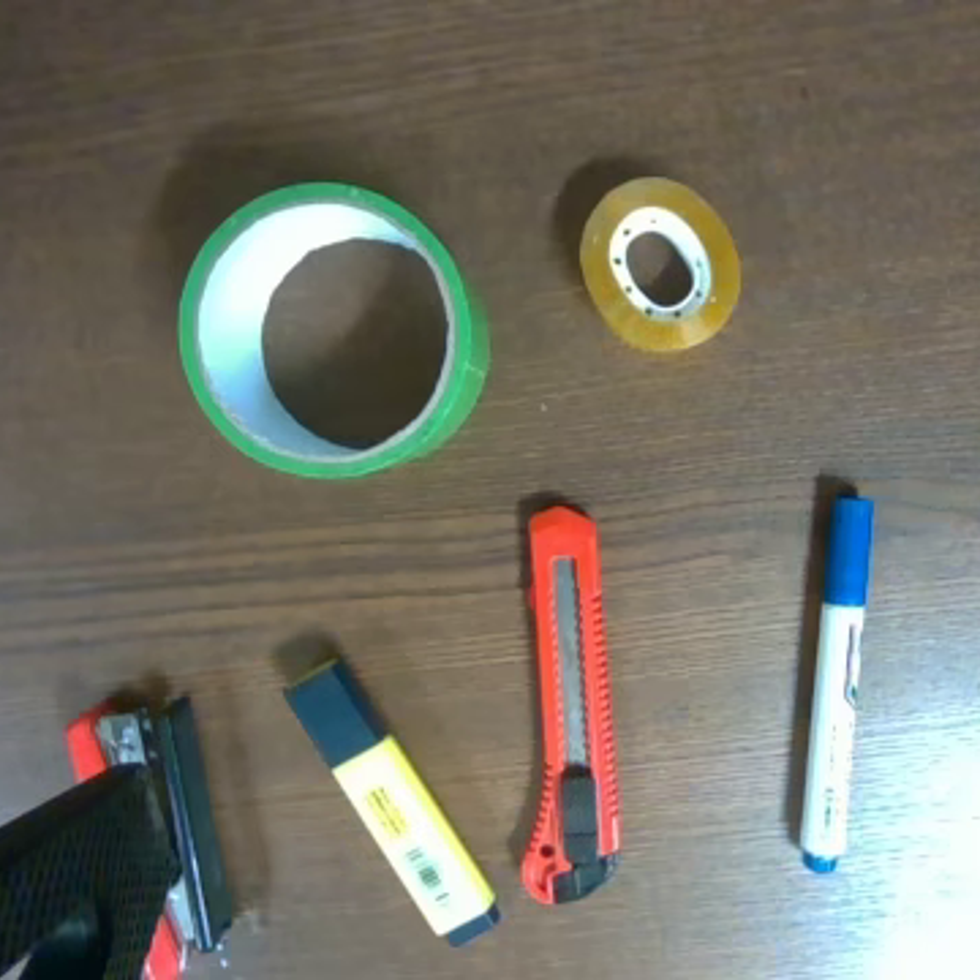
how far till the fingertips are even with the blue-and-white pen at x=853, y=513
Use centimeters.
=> 20.9 centimeters
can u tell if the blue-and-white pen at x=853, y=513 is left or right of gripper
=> Right
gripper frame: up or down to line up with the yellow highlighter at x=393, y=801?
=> Down
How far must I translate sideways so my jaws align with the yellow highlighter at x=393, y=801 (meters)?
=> 0.073 meters left
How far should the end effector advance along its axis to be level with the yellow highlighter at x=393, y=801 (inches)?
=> 6.7 inches
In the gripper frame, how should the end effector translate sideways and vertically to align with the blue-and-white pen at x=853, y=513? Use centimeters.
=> 9.0 centimeters right, 6.7 centimeters down
